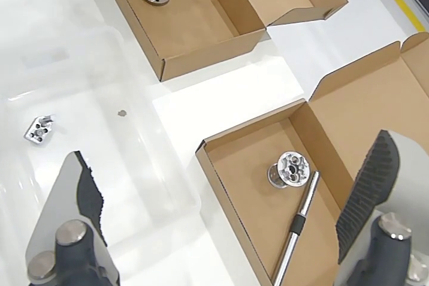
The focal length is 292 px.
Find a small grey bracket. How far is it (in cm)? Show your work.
Location: (39, 130)
Edge pixels: (31, 142), (49, 115)
Apparent size = √((49 - 31)² + (142 - 115)²) = 32 px
Actual size ≈ 4.4 cm
Depth = focal length · actual size / apparent size = 292 · 4.4 / 32 = 40.2 cm
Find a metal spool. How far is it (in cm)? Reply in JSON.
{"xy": [287, 170], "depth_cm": 45.3}
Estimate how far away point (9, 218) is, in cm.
36.9
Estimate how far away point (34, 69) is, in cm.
43.7
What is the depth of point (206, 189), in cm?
46.3
